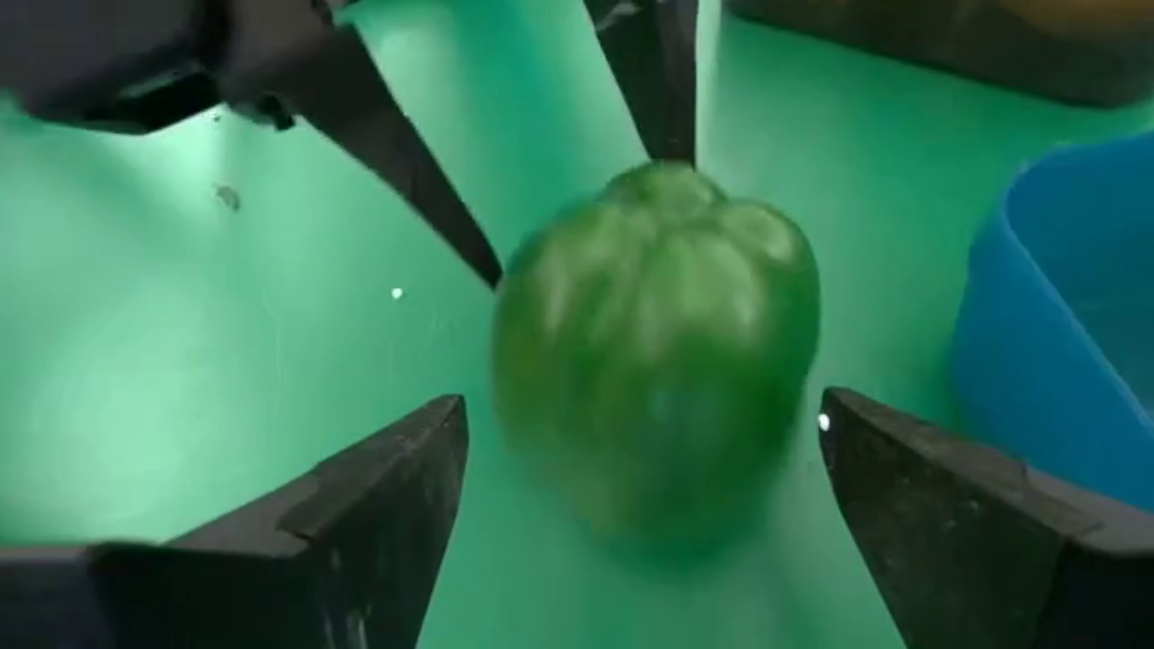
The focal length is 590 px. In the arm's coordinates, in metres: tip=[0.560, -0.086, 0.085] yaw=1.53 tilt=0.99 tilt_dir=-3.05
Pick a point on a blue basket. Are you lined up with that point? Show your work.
Blue basket: pixel (1052, 363)
Spot straight below the gripper: (642, 458)
Error right in the image ≈ 0.086 m
Error up in the image ≈ 0.016 m
Image right, in the arm's axes = (cos(yaw), sin(yaw)) = (cos(1.53), sin(1.53)) = (0.041, 0.999)
Image up, in the arm's axes = (-sin(yaw), cos(yaw)) = (-0.999, 0.041)
Move = error right × image right + error up × image up = 0.086 × (0.041, 0.999) + 0.016 × (-0.999, 0.041) = (-0.012, 0.087) m
Goal = tip + move = (0.560, -0.086) + (-0.012, 0.087) = (0.548, 0.001) m
Length of the move = √((-0.012)² + 0.087²) = 0.088 m
Lined up (within 0.02 m)? 0.088 ≥ 0.02, so no
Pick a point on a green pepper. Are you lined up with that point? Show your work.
Green pepper: pixel (655, 325)
Spot straight below the gripper: (642, 458)
Error right in the image ≈ 0.005 m
Error up in the image ≈ 0.019 m
Image right, in the arm's axes = (cos(yaw), sin(yaw)) = (cos(1.53), sin(1.53)) = (0.041, 0.999)
Image up, in the arm's axes = (-sin(yaw), cos(yaw)) = (-0.999, 0.041)
Move = error right × image right + error up × image up = 0.005 × (0.041, 0.999) + 0.019 × (-0.999, 0.041) = (-0.019, 0.006) m
Goal = tip + move = (0.560, -0.086) + (-0.019, 0.006) = (0.541, -0.080) m
Length of the move = √((-0.019)² + 0.006²) = 0.01992 m
Lined up (within 0.02 m)? 0.01992 < 0.02, so yes
